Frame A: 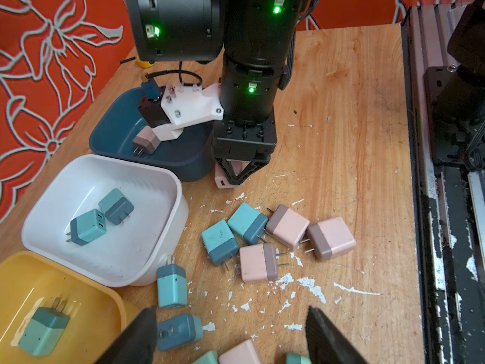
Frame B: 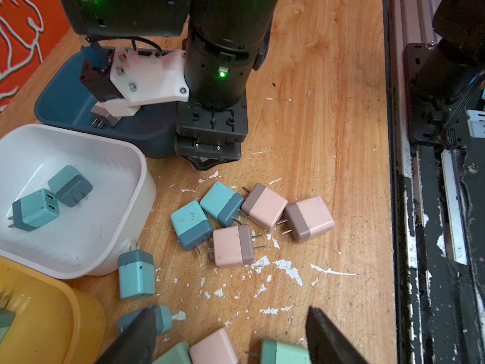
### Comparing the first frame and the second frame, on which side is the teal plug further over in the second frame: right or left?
right

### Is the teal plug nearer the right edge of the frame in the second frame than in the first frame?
yes

